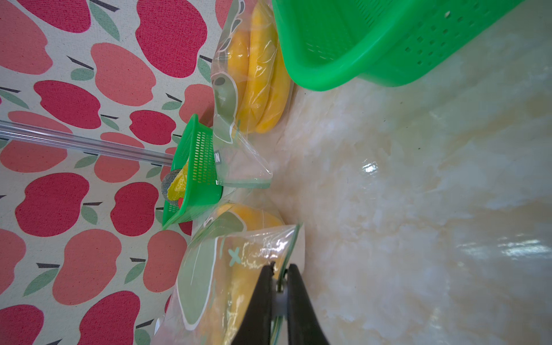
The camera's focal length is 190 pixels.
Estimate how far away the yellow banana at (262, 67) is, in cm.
26.9
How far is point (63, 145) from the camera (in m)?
0.641
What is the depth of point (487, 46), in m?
0.136
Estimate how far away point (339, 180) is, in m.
0.217
